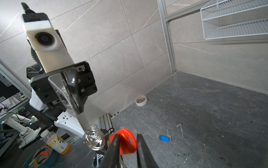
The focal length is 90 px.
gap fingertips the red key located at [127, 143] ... 0.8 centimeters
